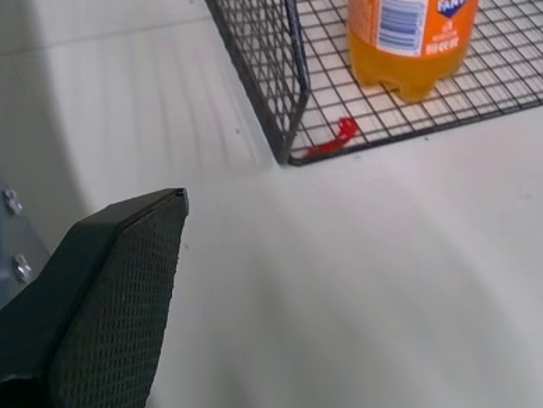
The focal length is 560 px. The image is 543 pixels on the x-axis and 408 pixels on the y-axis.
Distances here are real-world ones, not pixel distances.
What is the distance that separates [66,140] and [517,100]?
224 millimetres

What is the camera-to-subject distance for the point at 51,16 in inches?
12.58

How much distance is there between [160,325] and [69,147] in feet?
0.615

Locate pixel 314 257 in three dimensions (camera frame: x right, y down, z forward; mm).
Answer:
(17, 21, 224)

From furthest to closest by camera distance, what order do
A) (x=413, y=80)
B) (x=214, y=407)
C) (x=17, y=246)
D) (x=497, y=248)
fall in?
(x=413, y=80) > (x=497, y=248) > (x=214, y=407) > (x=17, y=246)

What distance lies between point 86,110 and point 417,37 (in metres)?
0.162

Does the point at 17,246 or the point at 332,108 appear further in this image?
the point at 332,108

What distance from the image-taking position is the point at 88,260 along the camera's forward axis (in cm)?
7.5

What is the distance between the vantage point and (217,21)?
31.4 centimetres

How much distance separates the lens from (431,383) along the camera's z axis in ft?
0.636

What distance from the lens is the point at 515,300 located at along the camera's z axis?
21.0 centimetres

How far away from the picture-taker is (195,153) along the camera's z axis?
0.257 meters

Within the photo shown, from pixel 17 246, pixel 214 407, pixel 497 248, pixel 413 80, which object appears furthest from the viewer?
pixel 413 80

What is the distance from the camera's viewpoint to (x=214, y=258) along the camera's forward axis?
0.736ft

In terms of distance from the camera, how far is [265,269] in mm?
221

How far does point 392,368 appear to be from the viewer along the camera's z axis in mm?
198

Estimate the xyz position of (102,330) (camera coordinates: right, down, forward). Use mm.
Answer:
(-21, 15, 72)

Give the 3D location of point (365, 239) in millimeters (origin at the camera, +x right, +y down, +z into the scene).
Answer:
(39, 14, 228)

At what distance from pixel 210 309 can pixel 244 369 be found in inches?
1.03

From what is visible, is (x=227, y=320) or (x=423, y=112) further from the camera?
(x=423, y=112)

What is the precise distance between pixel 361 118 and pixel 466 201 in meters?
0.066

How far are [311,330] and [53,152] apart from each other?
142 mm

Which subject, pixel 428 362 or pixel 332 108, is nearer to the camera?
pixel 428 362
